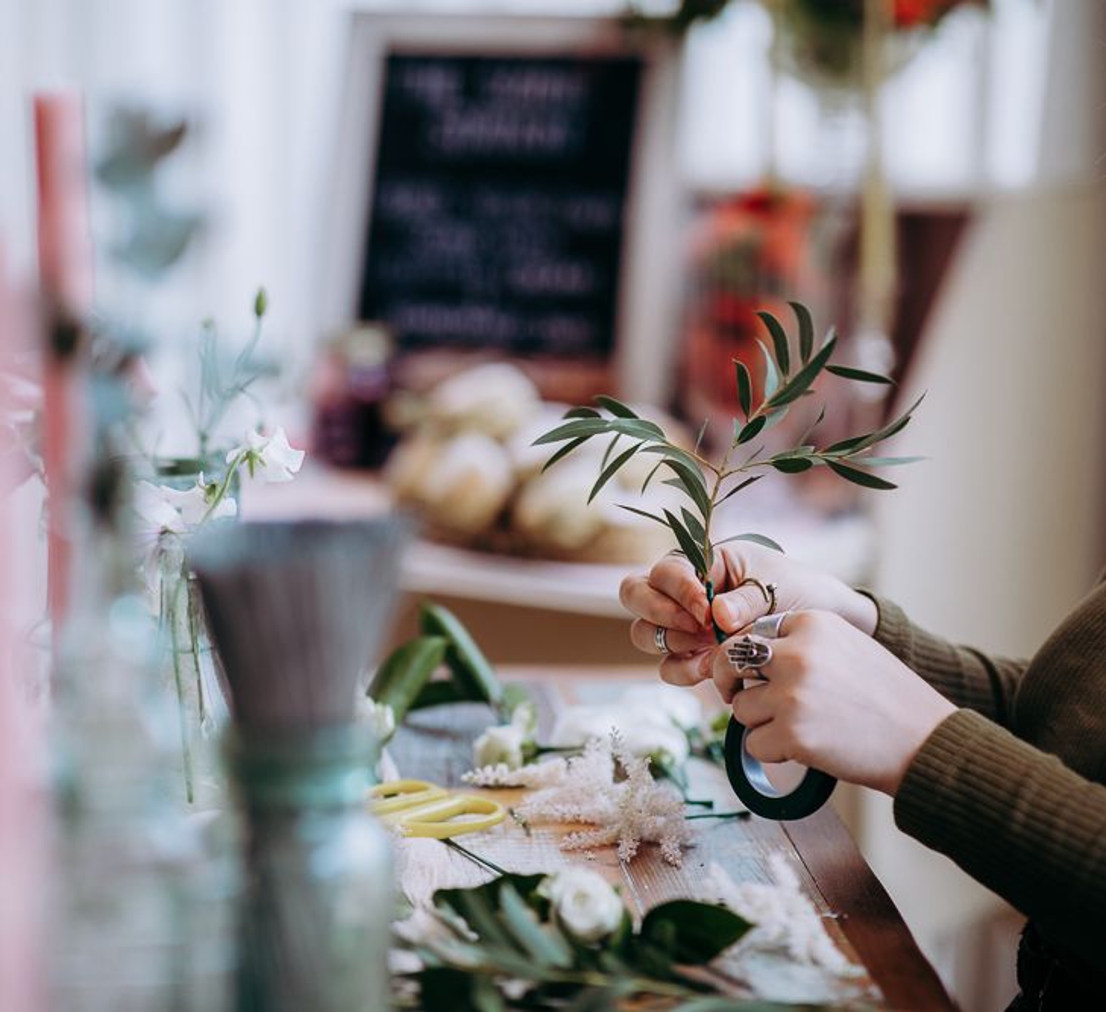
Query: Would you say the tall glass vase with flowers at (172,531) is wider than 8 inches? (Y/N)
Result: N
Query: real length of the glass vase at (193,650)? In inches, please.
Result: roughly 8.3 inches
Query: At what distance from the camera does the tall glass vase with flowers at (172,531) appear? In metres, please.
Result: roughly 1.283 metres
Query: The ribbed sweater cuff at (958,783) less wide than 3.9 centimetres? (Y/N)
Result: N
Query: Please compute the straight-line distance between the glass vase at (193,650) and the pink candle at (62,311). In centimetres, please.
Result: roughly 34.7 centimetres
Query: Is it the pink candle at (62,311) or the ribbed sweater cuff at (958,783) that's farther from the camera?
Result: the ribbed sweater cuff
